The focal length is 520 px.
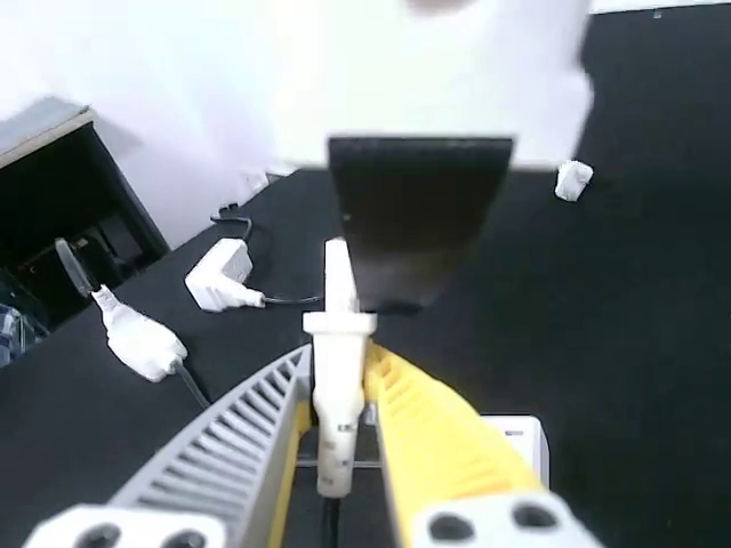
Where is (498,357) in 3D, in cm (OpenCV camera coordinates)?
(7.2, 4.5, 25.8)

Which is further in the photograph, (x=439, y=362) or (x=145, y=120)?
(x=145, y=120)

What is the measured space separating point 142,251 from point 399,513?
152.8 cm

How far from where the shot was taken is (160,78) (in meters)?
1.269

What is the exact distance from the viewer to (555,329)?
0.261m

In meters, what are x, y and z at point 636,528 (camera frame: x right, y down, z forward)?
(0.099, 0.091, 0.181)

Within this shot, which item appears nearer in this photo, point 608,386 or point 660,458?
point 660,458

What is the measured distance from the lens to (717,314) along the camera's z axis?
0.778 feet

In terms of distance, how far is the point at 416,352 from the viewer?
27.8 centimetres

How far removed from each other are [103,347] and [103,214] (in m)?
1.131

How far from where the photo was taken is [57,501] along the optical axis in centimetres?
27.5

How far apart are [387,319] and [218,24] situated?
1.085 metres

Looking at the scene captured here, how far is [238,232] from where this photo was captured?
0.432 metres

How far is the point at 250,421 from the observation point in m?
0.101

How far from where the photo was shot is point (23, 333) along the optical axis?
2.429 feet

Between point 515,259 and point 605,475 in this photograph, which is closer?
point 605,475

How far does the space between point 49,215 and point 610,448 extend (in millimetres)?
1390

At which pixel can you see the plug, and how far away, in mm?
[334,331], 119 mm
